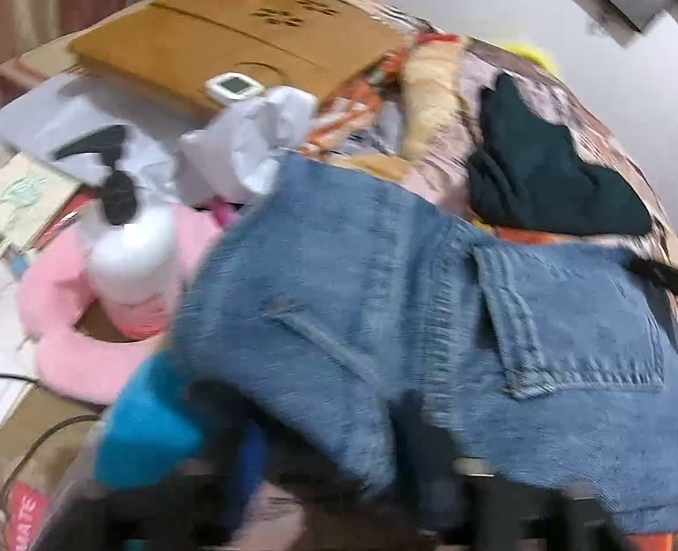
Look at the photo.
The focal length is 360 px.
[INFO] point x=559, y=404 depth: 11.4 cm.
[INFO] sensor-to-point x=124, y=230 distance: 17.9 cm.
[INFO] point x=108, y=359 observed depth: 22.5 cm.
